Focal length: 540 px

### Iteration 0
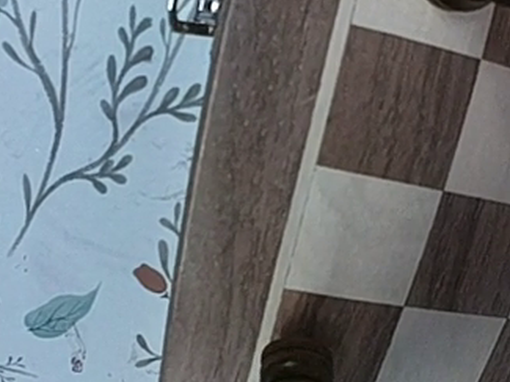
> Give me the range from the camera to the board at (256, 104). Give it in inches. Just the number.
4.3

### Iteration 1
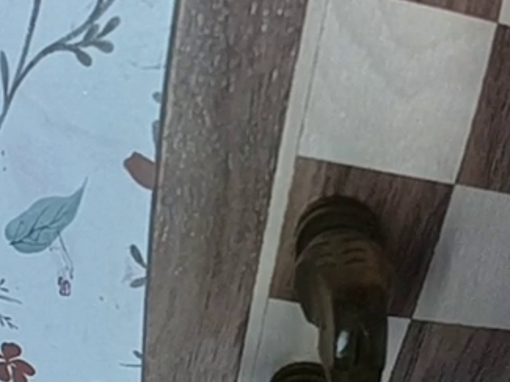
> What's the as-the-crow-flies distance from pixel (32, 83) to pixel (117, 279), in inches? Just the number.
2.2

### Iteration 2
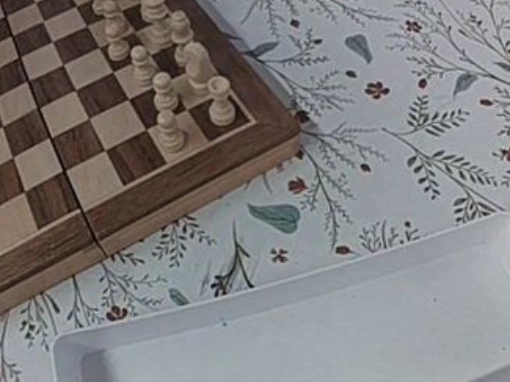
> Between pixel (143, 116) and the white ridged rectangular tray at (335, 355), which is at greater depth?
pixel (143, 116)
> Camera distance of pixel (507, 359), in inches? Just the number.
10.6
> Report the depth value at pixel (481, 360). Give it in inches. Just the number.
10.7

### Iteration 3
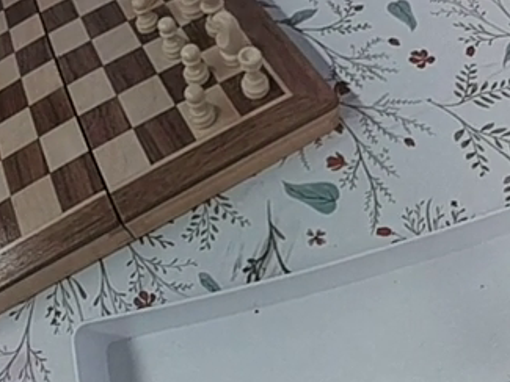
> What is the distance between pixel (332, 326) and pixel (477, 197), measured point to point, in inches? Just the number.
4.4

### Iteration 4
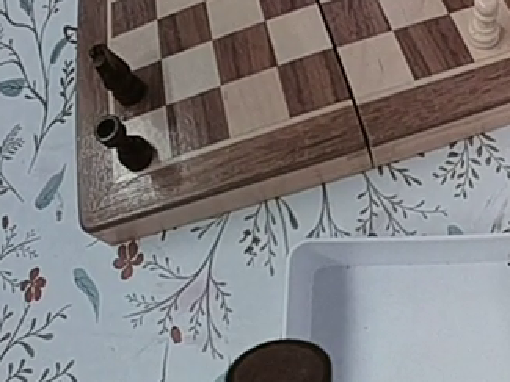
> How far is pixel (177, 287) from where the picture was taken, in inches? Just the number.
10.0
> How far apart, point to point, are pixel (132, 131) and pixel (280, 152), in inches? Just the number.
3.1
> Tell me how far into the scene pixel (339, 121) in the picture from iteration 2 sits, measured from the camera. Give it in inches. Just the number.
14.3
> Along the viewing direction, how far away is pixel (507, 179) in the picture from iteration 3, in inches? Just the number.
11.5

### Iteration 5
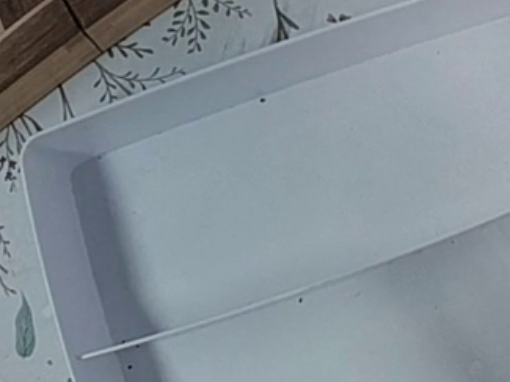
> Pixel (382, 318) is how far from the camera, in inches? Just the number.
7.4
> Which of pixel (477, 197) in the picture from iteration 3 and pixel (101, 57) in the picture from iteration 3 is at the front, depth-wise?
pixel (477, 197) in the picture from iteration 3
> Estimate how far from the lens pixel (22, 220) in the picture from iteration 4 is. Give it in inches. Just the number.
11.8
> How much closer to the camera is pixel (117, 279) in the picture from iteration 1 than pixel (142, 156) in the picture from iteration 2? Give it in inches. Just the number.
7.4
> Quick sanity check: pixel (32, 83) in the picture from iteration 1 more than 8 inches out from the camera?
No
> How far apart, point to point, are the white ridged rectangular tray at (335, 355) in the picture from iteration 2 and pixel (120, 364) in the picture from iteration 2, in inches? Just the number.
4.7
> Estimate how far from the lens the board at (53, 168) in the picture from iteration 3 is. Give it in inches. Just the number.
12.2
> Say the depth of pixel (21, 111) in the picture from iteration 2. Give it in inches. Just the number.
13.8
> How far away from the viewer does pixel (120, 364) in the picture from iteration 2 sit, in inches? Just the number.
11.1
